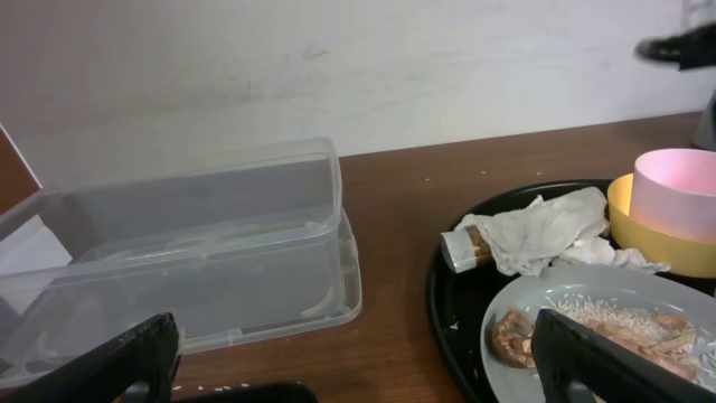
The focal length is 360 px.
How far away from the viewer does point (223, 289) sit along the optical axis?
10.97 inches

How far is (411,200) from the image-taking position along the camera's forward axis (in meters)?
0.477

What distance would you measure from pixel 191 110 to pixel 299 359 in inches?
17.77

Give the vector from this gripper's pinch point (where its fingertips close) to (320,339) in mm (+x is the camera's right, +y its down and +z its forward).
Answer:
(-31, 81, 208)

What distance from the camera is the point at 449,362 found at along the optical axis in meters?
0.262

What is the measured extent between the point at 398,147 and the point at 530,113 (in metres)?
0.225

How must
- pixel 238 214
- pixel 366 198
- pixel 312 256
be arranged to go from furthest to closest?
pixel 366 198 → pixel 238 214 → pixel 312 256

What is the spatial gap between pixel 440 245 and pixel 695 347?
195 mm

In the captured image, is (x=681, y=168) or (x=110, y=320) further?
(x=681, y=168)

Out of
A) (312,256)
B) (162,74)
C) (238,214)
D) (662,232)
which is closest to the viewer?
(312,256)

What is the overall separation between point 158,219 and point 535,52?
1.919 feet

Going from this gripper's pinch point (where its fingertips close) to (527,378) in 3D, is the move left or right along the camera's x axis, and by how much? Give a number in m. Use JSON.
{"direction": "right", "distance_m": 0.112}

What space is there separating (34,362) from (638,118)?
2.821 feet

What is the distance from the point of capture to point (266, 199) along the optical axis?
0.445m

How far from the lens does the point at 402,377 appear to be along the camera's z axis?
0.265 m

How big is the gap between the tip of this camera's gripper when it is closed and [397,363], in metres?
0.204

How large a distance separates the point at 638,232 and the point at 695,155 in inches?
3.24

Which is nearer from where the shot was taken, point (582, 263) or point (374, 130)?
point (582, 263)

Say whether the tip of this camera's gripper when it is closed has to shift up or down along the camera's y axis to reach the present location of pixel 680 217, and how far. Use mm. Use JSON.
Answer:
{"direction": "up", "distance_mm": 22}

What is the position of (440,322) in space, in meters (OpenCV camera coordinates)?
(0.066, 0.097, 0.295)

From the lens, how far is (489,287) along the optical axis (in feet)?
1.071

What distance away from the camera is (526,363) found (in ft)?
0.790

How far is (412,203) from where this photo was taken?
0.472 meters

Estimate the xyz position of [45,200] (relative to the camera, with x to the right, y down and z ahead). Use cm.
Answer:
(-32.9, -0.2, 37.7)

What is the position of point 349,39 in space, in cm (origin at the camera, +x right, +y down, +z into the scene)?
(-1.4, -24.0, 53.3)

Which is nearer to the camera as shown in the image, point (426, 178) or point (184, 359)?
point (184, 359)

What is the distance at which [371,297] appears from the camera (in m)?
0.339
